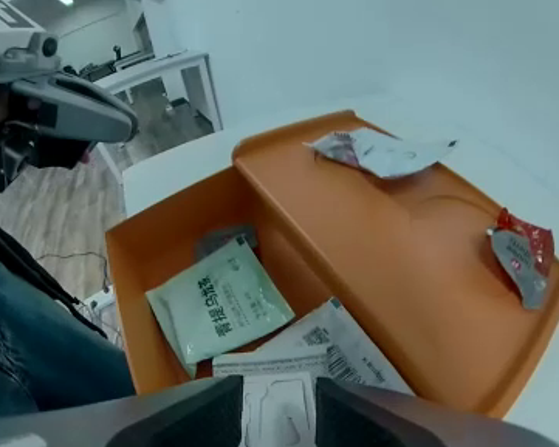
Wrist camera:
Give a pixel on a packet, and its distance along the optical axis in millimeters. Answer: (273, 407), 111 millimeters
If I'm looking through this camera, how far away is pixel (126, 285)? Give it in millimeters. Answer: 155 millimeters
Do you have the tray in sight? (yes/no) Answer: yes
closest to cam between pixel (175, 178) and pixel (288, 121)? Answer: pixel (175, 178)
